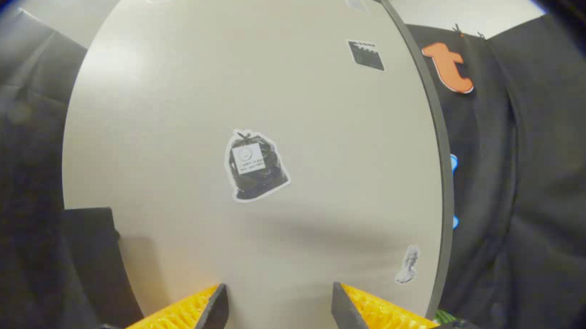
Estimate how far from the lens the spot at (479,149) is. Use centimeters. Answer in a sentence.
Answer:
From where the picture was taken, the spot at (479,149) is about 65.0 cm away.
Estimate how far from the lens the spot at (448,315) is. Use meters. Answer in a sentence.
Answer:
The camera sees the spot at (448,315) at a depth of 0.439 m.
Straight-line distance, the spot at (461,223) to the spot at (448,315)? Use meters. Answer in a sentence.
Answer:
The distance separating the spot at (461,223) and the spot at (448,315) is roughly 0.375 m.
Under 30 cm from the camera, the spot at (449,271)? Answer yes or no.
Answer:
No.
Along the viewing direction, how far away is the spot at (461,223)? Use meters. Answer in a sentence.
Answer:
The camera is separated from the spot at (461,223) by 0.660 m.
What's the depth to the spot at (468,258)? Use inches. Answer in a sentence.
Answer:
The camera sees the spot at (468,258) at a depth of 25.4 in.
